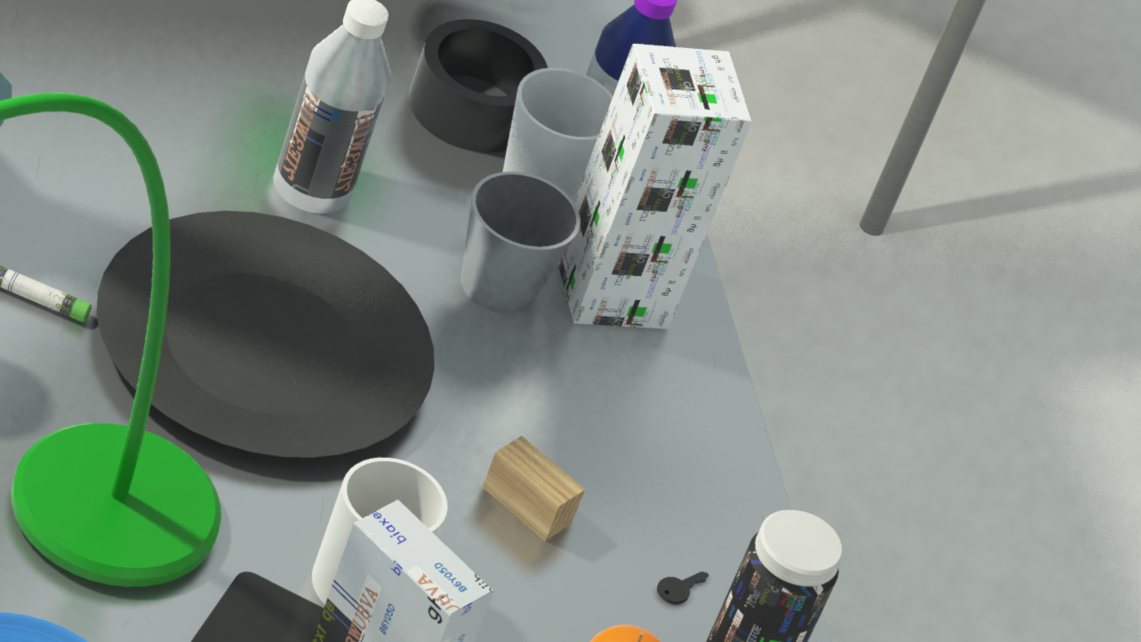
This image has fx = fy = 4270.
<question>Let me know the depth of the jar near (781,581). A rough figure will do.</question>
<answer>about 2.8 m</answer>
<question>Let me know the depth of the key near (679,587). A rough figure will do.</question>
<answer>about 2.9 m</answer>
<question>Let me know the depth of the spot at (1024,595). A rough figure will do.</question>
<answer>about 4.3 m</answer>
